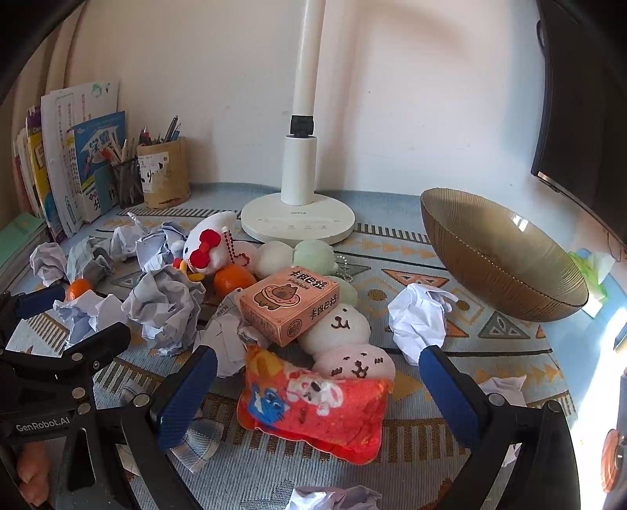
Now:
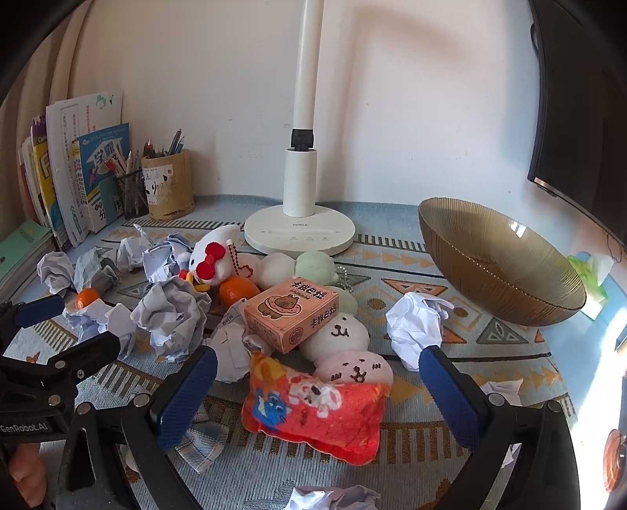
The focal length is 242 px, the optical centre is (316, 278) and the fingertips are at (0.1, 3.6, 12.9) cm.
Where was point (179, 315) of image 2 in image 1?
[171, 306]
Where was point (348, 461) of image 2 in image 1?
[348, 460]
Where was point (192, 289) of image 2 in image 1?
[185, 278]
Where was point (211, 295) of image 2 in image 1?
[205, 285]
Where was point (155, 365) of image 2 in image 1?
[147, 359]
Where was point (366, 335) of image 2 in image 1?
[368, 327]
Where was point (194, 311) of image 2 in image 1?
[187, 301]
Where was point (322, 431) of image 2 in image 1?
[322, 429]
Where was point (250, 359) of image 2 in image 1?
[246, 352]
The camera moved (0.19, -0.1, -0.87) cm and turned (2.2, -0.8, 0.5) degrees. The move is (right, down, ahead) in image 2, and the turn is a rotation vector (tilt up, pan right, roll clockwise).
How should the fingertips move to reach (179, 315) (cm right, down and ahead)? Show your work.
In image 1: (171, 306)
Lens distortion: too large to triangulate
Depth ≈ 14.2 cm
Right of the camera ≈ -9.2 cm
Down from the camera ≈ 2.5 cm
Offset = (right, down, depth) - fingertips = (-9.2, 2.5, 14.2) - (0.1, 3.6, 12.9) = (-9.3, -1.1, 1.3) cm
Between the fingers? no
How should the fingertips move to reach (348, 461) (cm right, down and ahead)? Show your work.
In image 1: (348, 460)
Lens distortion: significant, but it mostly cancels in the depth
With the camera's turn undone = (348, 460) rotated by (-2.2, 0.8, -0.5) degrees = (354, 475)
Parallax in y = 475 - 461 = 14 px
Pixels from centre = 475 - 278 = 197 px
Depth = (focal length × move down - pixels from centre × move ahead) / parallax = (242 × (-0.1) - 197 × (-0.87)) / 14 = (-24.2 - (-171.39)) / 14 = 147.19 / 14 = 10.5 cm
Right of the camera ≈ 1.7 cm
Down from the camera ≈ 10.1 cm
Offset = (right, down, depth) - fingertips = (1.7, 10.1, 10.5) - (0.1, 3.6, 12.9) = (1.6, 6.5, -2.4) cm
Between the fingers? no
